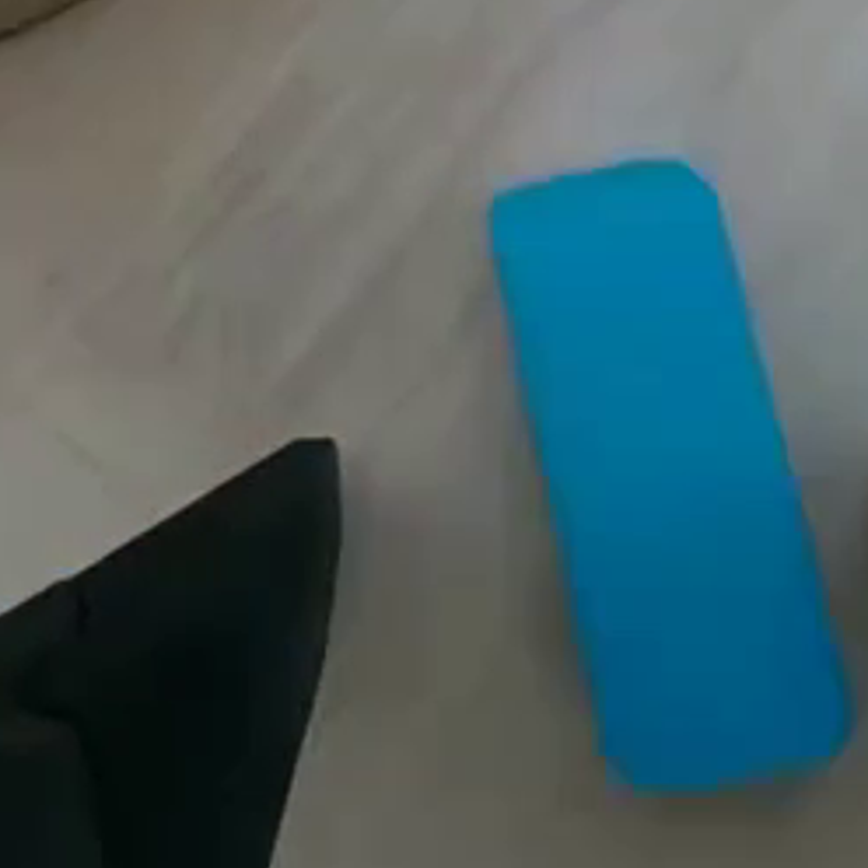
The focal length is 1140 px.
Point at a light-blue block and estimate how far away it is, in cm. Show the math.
Pixel: (666, 477)
Edges: (600, 170), (738, 781)
Size in pixels = √((738 - 600)² + (781 - 170)²) = 626 px
Real size ≈ 5.6 cm
Depth = focal length · real size / size in pixels = 1140 · 5.6 / 626 = 10.2 cm
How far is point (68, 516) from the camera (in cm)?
11.3
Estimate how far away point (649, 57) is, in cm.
12.3
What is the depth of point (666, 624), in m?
0.097
